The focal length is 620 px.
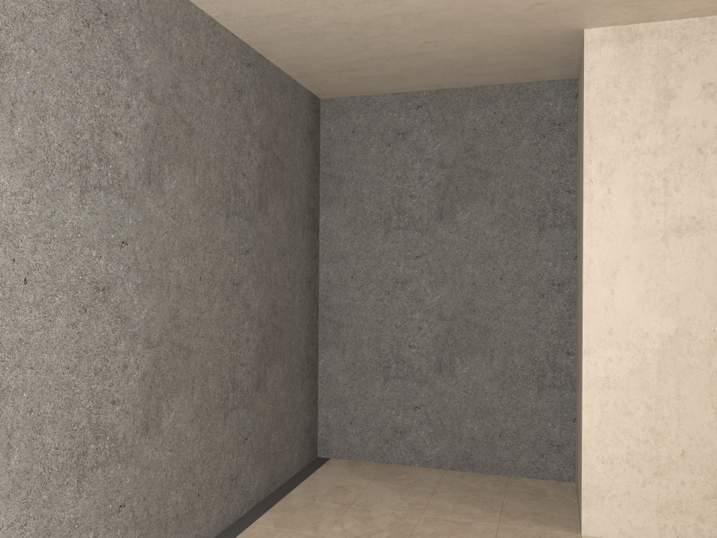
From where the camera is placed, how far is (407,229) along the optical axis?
4151 millimetres

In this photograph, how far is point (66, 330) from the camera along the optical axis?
209 cm

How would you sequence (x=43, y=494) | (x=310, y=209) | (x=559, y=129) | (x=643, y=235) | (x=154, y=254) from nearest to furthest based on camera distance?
(x=43, y=494) < (x=154, y=254) < (x=643, y=235) < (x=559, y=129) < (x=310, y=209)

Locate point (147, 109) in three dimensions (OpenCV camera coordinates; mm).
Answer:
(-848, -640, 2494)

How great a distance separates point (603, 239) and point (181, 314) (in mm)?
2032

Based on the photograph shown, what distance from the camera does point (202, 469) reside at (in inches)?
114

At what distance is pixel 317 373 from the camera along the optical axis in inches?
170

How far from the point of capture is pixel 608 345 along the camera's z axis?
3.03 meters

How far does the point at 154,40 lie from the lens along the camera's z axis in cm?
254

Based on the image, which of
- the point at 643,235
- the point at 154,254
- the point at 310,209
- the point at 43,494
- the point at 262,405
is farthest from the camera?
the point at 310,209

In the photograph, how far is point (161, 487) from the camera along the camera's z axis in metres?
2.60

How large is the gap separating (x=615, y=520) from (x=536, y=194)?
75.4 inches

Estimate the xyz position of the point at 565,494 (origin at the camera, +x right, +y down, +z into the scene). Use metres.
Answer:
(1.20, 1.31, 3.62)

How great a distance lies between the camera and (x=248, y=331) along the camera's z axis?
11.0ft

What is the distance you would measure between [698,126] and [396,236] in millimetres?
1892

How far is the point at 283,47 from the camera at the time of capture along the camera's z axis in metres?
3.36

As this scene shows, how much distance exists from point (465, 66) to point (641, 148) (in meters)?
1.15

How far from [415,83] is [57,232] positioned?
8.50 ft

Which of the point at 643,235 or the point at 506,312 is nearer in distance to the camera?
the point at 643,235

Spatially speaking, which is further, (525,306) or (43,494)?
(525,306)

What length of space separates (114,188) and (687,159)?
255 cm

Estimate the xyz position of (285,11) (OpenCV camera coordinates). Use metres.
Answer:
(-0.34, -1.20, 2.89)

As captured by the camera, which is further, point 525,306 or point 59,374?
point 525,306
